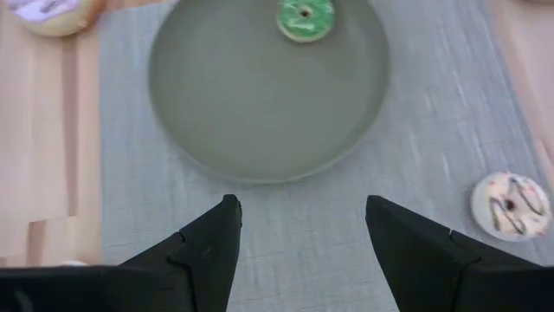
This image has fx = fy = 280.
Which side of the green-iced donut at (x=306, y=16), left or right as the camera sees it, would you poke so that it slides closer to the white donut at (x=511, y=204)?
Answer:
Left
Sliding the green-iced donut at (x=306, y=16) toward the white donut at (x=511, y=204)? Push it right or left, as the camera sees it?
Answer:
Right
